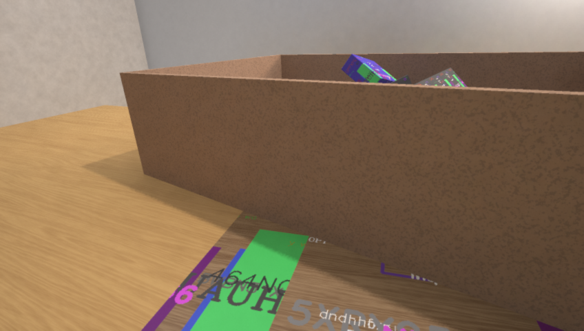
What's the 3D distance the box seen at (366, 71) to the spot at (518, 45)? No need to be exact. 243 cm
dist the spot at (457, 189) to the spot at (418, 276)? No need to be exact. 10 cm
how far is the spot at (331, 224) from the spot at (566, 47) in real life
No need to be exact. 275 cm
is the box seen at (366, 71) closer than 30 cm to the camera no
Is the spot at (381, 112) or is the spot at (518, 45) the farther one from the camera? the spot at (518, 45)
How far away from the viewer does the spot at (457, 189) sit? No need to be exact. 24 cm
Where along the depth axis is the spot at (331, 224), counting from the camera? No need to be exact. 33 cm
